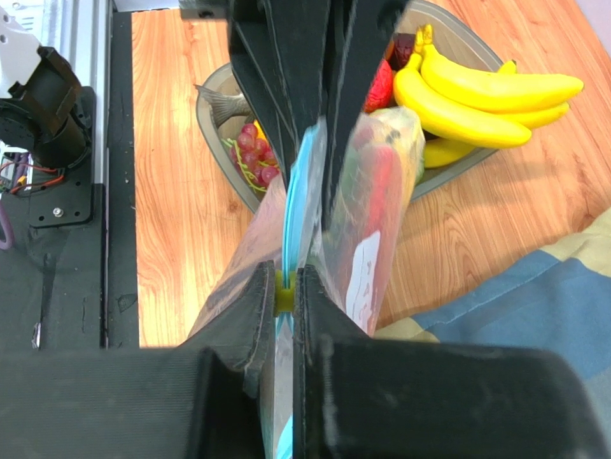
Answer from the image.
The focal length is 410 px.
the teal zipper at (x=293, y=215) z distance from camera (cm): 14.1
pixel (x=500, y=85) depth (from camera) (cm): 41.5
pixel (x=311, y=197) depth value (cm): 14.1
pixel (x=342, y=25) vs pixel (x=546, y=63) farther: pixel (x=546, y=63)
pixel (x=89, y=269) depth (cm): 44.6
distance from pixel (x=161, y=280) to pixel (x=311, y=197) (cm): 35.5
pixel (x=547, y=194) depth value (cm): 53.6
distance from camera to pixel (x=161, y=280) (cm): 44.9
